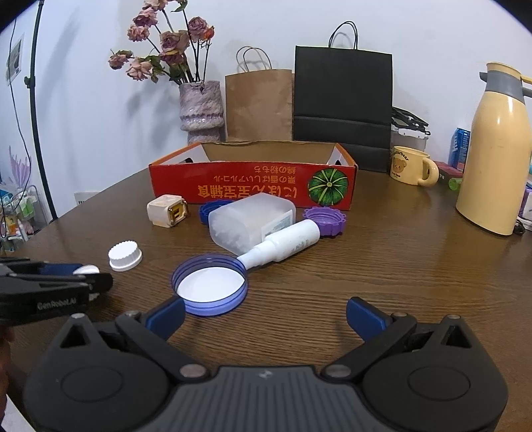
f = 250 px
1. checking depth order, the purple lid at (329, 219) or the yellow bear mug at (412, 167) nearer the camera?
The purple lid
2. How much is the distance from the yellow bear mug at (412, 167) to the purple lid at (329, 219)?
35.8 cm
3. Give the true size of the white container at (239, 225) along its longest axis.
10.1 cm
